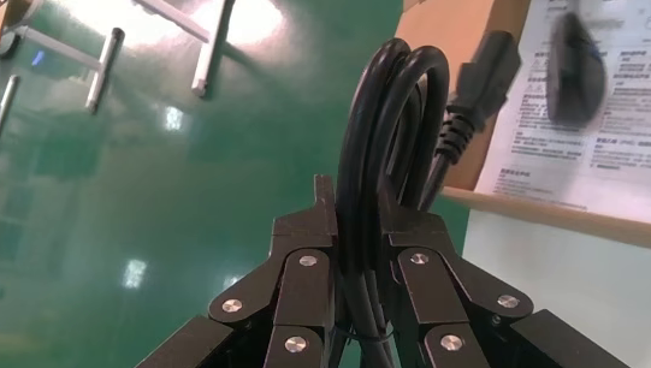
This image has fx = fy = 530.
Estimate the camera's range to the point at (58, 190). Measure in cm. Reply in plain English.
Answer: The depth of the point at (58, 190) is 261cm.
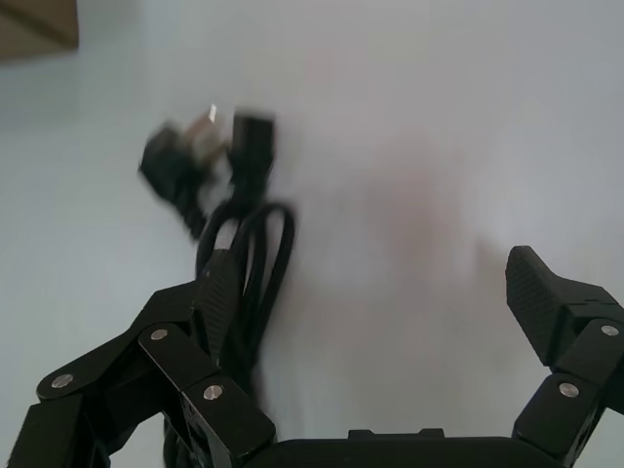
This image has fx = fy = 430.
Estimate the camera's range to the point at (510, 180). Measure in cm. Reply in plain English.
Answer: The depth of the point at (510, 180) is 34cm.
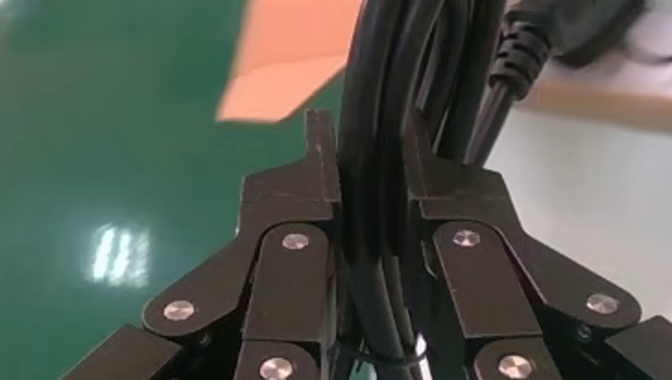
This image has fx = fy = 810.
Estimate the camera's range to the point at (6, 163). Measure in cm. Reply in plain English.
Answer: The depth of the point at (6, 163) is 186cm.
